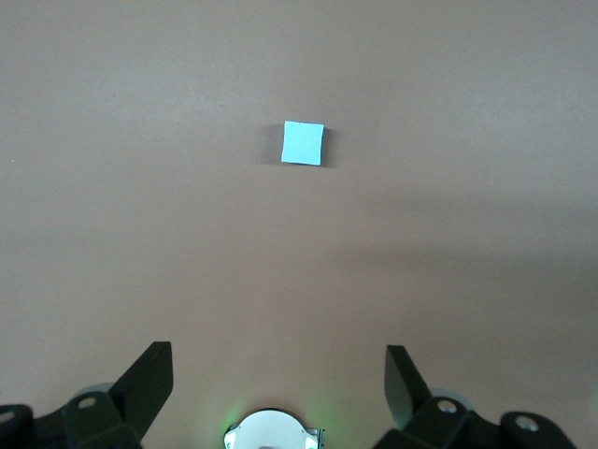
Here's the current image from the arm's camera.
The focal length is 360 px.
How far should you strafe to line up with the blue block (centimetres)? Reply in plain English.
Should be 1.0 cm right.
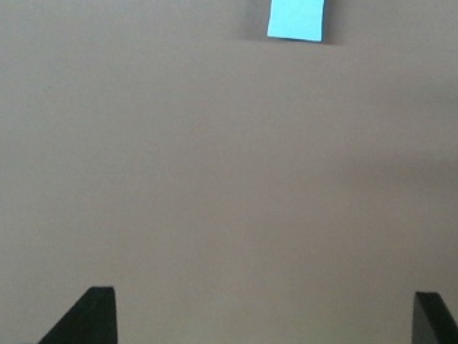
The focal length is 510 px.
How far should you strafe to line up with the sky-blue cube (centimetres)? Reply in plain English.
Should be 1.0 cm right.
